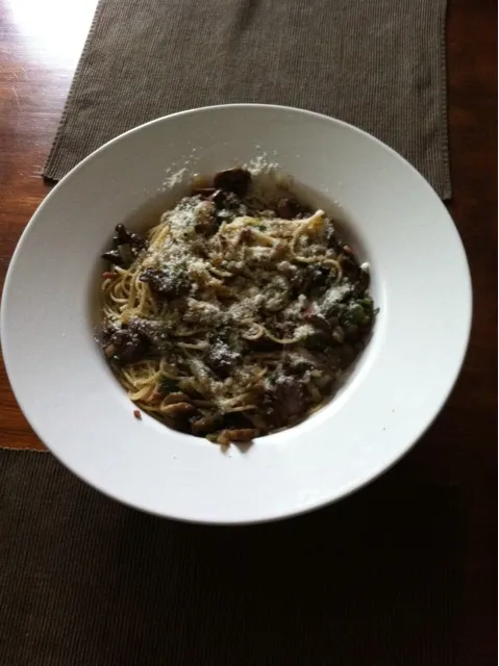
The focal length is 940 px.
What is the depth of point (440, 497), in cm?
57.3
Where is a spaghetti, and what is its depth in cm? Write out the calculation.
Position in the image: (233, 310)
Edge pixels: (106, 356), (365, 264)
Span in pixels = √((365 − 106)² + (356 − 264)²) = 275 px
Real span ≈ 17.0 cm
Distance = focal length × real span ÷ span in pixels = 940 × 17.0 ÷ 275 = 58.1 cm
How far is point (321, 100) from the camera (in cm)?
72.2
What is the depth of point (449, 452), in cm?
58.4
